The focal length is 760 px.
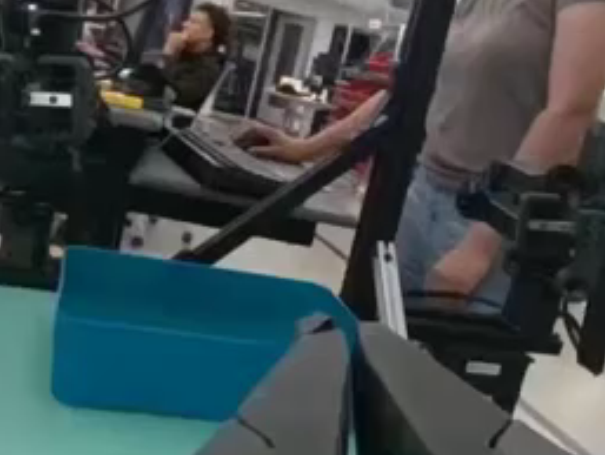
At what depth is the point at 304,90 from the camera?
3.846 m

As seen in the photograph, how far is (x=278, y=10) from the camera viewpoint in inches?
148.75

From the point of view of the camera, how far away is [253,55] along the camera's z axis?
3.858 meters

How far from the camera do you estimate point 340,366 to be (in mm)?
89

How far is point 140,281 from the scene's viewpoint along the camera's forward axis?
52.8 centimetres

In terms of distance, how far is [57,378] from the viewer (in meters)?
0.438

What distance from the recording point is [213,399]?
0.468 meters

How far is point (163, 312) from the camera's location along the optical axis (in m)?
0.538

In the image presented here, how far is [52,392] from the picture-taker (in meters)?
0.440
